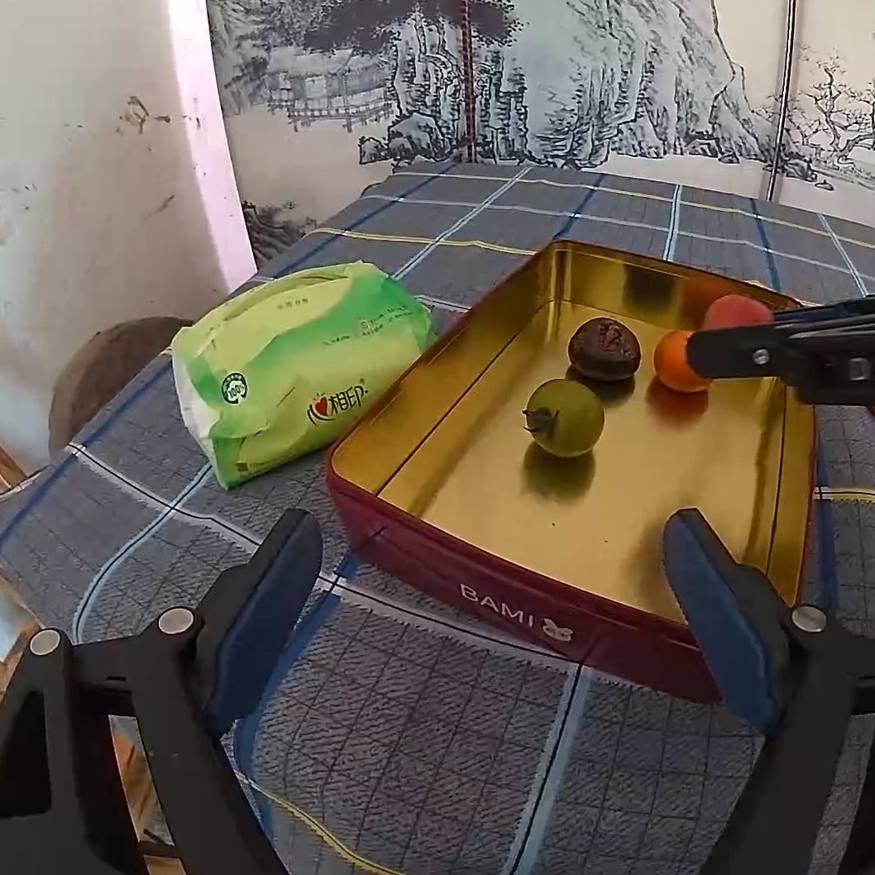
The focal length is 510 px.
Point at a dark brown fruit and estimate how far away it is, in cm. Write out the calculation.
Position in the image: (603, 348)
Edges: (568, 349), (640, 349)
Apparent size = 640 − 568 = 72 px
Actual size ≈ 4.2 cm
Distance = focal length × actual size ÷ apparent size = 510 × 4.2 ÷ 72 = 29.8 cm
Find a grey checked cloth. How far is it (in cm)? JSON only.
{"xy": [414, 748], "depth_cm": 13.8}
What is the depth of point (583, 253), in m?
0.332
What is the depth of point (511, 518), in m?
0.219
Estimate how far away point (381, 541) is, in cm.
17.9
